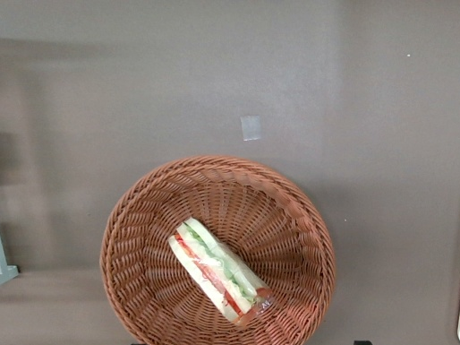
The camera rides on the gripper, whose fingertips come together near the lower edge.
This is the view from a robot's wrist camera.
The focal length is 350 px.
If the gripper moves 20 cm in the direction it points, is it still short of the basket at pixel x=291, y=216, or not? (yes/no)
Yes
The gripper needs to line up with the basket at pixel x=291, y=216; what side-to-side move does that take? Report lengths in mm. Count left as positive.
-35
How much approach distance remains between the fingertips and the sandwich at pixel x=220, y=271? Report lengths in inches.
9.0
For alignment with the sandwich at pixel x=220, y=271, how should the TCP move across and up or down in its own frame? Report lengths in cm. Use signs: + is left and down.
[+4.8, +4.4]
